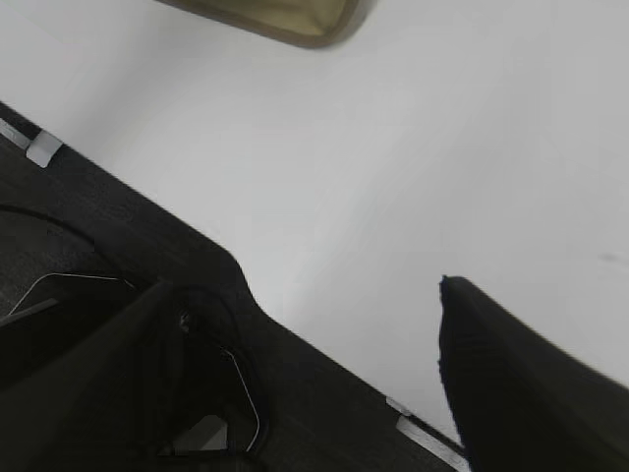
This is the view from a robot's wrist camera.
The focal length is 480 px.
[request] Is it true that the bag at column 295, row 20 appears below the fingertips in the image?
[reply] No
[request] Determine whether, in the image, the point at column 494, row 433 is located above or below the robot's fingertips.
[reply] Below
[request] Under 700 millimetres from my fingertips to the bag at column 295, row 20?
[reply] Yes
